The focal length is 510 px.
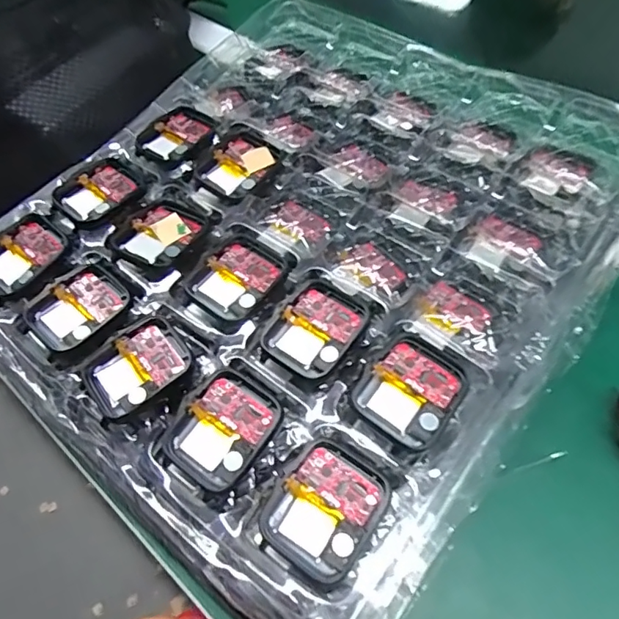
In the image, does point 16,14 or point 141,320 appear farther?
point 16,14

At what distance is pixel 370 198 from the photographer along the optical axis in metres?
0.27

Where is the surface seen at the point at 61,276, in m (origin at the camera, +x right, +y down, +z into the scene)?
(-0.119, -0.016, 0.247)

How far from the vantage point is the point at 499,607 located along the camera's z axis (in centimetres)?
23.1

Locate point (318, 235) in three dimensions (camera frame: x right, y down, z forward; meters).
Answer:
(0.005, -0.038, 0.262)

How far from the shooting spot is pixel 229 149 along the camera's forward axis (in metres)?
0.29

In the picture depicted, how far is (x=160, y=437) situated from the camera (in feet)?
0.68

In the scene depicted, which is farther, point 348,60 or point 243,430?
point 348,60

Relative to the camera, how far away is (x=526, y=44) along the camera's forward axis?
3.577ft

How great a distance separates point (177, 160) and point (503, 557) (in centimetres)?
26.5

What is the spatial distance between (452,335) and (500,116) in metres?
0.14

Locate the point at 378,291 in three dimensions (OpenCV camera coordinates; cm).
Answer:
(3.2, -0.8, 23.6)

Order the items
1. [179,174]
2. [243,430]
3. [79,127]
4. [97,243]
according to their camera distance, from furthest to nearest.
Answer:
1. [79,127]
2. [179,174]
3. [97,243]
4. [243,430]

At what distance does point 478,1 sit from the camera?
1062mm

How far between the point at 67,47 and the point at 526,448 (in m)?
0.40

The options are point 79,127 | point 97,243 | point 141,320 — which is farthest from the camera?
point 79,127

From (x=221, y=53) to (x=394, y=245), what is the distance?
0.18 m

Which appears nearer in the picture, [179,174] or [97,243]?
[97,243]

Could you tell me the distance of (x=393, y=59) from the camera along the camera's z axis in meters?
0.33

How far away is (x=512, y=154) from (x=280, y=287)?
150mm

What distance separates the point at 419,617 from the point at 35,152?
36.1 cm

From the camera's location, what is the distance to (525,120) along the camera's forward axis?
0.931 ft

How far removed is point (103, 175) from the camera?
280 mm
